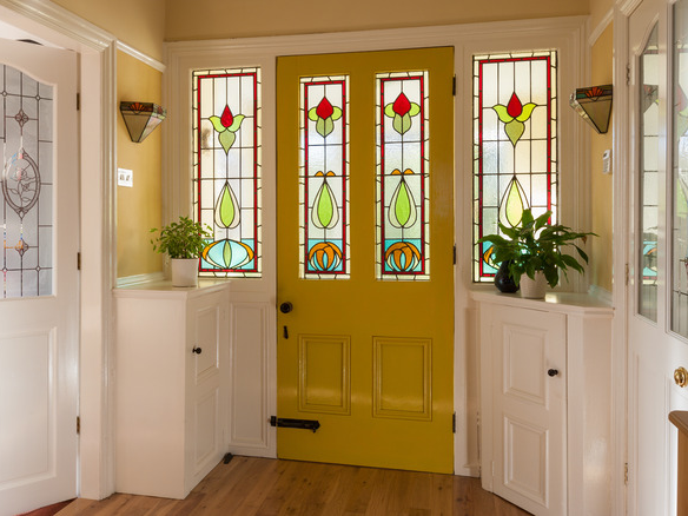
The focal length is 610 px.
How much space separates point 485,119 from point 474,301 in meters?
0.99

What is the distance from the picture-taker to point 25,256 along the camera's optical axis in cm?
286

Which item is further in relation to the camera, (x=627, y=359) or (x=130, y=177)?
(x=130, y=177)

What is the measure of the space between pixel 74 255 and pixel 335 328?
145 cm

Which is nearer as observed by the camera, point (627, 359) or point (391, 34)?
point (627, 359)

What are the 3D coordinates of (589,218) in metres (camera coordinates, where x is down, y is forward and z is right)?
(-0.20, 3.22, 1.27)

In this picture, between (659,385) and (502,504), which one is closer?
(659,385)

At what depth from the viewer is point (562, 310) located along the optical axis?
2.75 m

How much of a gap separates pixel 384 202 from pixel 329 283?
559 millimetres

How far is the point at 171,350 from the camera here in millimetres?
3022

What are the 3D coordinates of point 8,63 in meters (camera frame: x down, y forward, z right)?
(-0.90, 2.76, -1.54)

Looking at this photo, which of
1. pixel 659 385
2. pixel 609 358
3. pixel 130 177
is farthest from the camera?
pixel 130 177

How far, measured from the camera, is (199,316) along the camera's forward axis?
3188 millimetres

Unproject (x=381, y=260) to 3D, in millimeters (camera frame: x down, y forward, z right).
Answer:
(17, 3472, 208)

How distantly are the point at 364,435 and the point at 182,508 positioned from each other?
1089 millimetres

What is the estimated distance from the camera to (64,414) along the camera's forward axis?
2999 mm

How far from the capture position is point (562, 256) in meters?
2.89

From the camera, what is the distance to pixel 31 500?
289 cm

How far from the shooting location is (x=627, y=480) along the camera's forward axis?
2.58 metres

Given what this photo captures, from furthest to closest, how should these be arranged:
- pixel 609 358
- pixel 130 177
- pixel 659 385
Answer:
pixel 130 177 > pixel 609 358 > pixel 659 385

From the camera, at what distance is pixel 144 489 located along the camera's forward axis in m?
3.08

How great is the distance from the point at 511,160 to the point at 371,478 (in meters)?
1.88

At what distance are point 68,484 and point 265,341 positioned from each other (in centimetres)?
126
